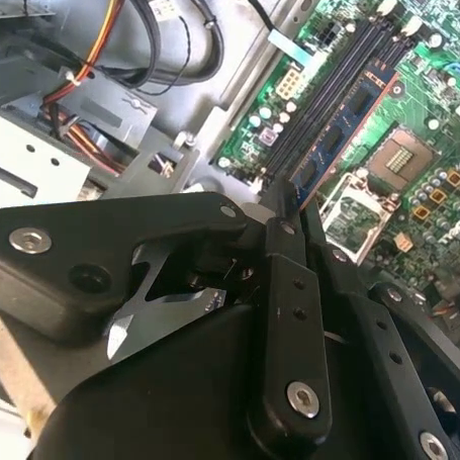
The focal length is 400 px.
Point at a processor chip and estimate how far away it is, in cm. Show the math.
Pixel: (402, 157)
Opposite edges: (384, 181), (418, 138)
Apparent size = √((418 − 384)² + (181 − 138)²) = 55 px
True size ≈ 4.1 cm
Distance from the camera = focal length × true size / apparent size = 400 × 4.1 / 55 = 29.8 cm
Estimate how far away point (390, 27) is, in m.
0.254
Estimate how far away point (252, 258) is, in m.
0.112
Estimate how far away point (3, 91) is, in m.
0.228
